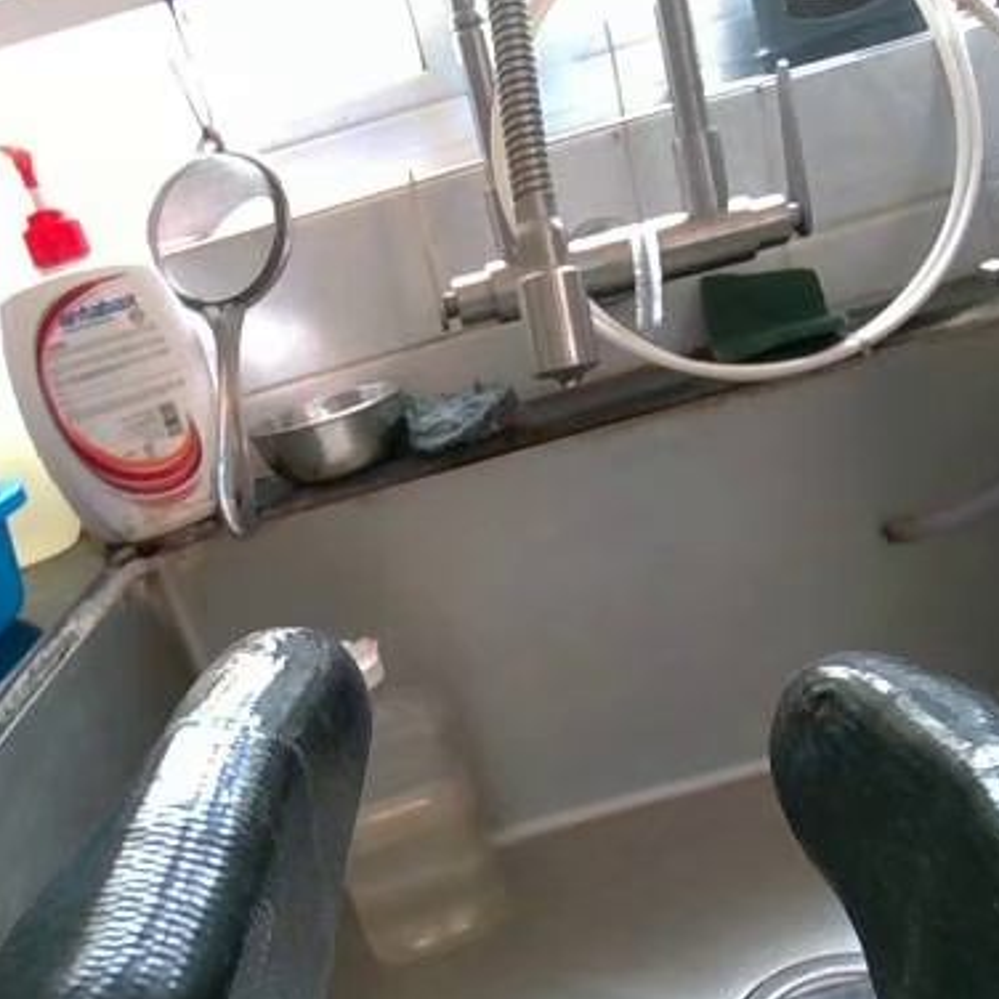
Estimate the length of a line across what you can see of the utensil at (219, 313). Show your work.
Actual span: about 17.6 cm
Endpoints: (219, 152), (219, 498)
Span in the image = 498 - 152 = 346 px
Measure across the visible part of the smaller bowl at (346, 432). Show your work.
Actual span: about 7.3 cm
Endpoints: (265, 459), (402, 414)
Span in the image = sqrt((402 - 265)^2 + (459 - 414)^2) = 144 px
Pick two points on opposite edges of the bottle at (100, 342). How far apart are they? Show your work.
Actual span: about 16.3 cm
Endpoints: (57, 210), (164, 533)
Span in the image = sqrt((164 - 57)^2 + (533 - 210)^2) = 340 px
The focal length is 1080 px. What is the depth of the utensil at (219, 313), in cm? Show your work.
Depth = focal length * actual span / span in the image = 1080 * 17.6 / 346 = 54.9 cm
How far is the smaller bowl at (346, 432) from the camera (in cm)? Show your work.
Depth = focal length * actual span / span in the image = 1080 * 7.3 / 144 = 54.8 cm
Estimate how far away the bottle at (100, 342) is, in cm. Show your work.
Depth = focal length * actual span / span in the image = 1080 * 16.3 / 340 = 51.8 cm
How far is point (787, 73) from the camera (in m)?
0.53
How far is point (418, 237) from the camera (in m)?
0.56
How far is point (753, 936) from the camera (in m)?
0.50
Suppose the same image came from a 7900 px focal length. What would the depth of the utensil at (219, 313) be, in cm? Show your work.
Depth = focal length * actual span / span in the image = 7900 * 17.6 / 346 = 401.8 cm
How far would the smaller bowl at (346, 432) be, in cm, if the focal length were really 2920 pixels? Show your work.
Depth = focal length * actual span / span in the image = 2920 * 7.3 / 144 = 148.0 cm
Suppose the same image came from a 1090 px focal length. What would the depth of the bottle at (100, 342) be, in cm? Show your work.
Depth = focal length * actual span / span in the image = 1090 * 16.3 / 340 = 52.3 cm
